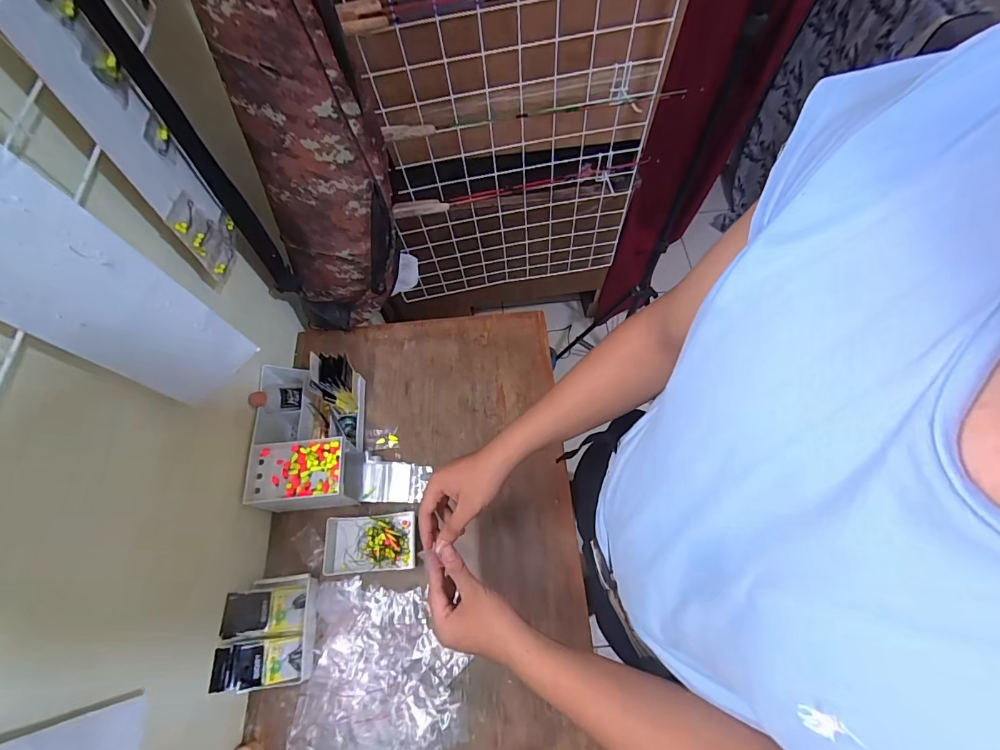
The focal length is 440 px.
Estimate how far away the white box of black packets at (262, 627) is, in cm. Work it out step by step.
Opposite edges: (262, 580), (262, 689)
Real size ≈ 15.5 cm
Apparent size = 689 - 580 = 109 px
Distance from the camera = focal length * real size / apparent size = 440 * 15.5 / 109 = 62.6 cm
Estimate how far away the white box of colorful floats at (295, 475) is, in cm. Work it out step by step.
Opposite edges: (245, 480), (361, 469)
Real size ≈ 18.7 cm
Apparent size = sqrt((361 - 245)^2 + (480 - 469)^2) = 117 px
Distance from the camera = focal length * real size / apparent size = 440 * 18.7 / 117 = 70.3 cm
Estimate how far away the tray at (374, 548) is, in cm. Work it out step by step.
Opposite edges: (324, 548), (415, 540)
Real size ≈ 14.4 cm
Apparent size = sqrt((415 - 324)^2 + (548 - 540)^2) = 91 px
Distance from the camera = focal length * real size / apparent size = 440 * 14.4 / 91 = 69.6 cm
